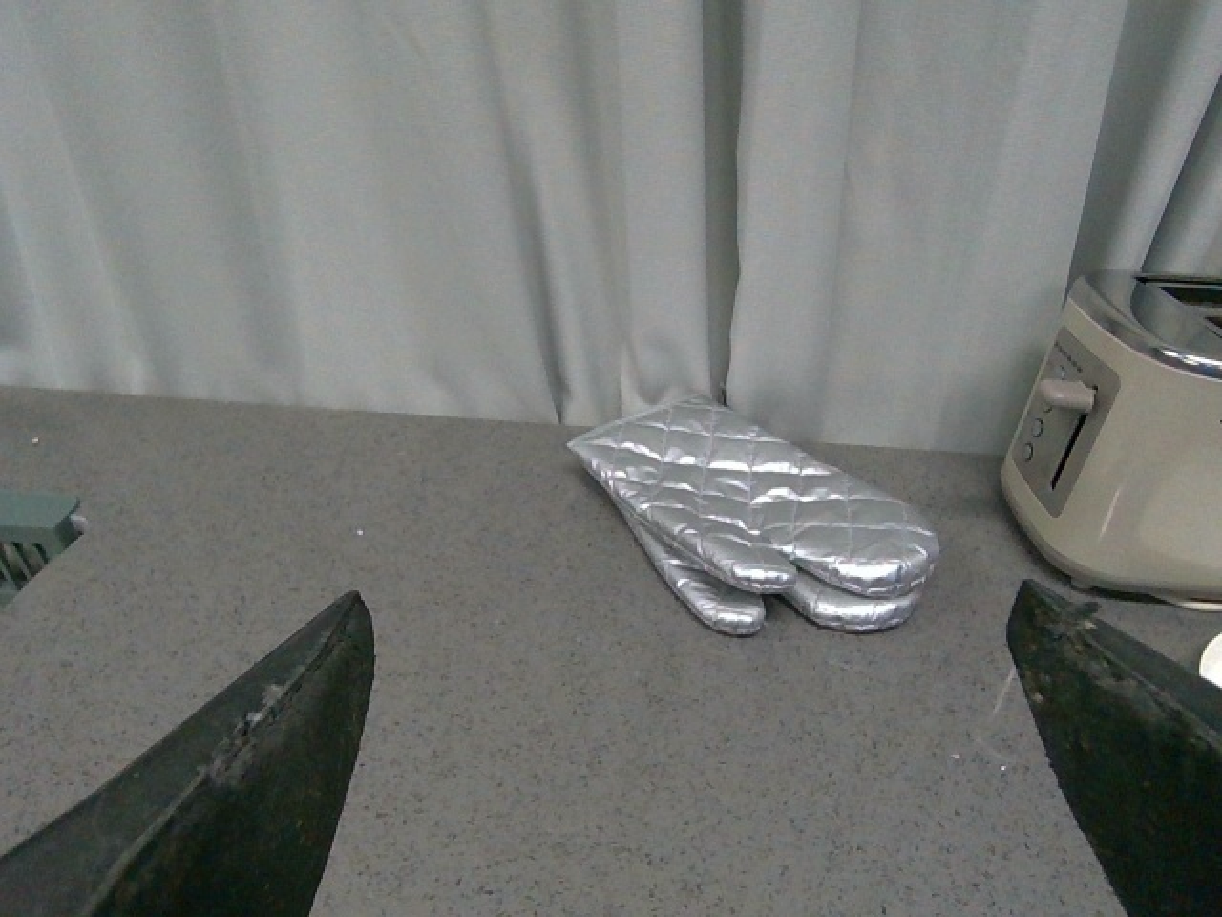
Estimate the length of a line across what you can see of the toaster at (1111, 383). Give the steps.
True size: about 22.6 cm
Edge pixels: (1111, 272), (1111, 589)
Apparent size = 589 - 272 = 317 px
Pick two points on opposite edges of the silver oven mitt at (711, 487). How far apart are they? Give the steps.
True size: about 27.1 cm
Edge pixels: (599, 428), (909, 593)
Apparent size = sqrt((909 - 599)^2 + (593 - 428)^2) = 351 px
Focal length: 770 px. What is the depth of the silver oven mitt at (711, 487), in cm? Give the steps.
Distance = focal length * true size / apparent size = 770 * 27.1 / 351 = 59.5 cm
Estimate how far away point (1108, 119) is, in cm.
54.4
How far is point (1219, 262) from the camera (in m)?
0.58
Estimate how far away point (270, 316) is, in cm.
68.3
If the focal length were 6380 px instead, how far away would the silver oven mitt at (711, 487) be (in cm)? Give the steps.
Distance = focal length * true size / apparent size = 6380 * 27.1 / 351 = 492.6 cm
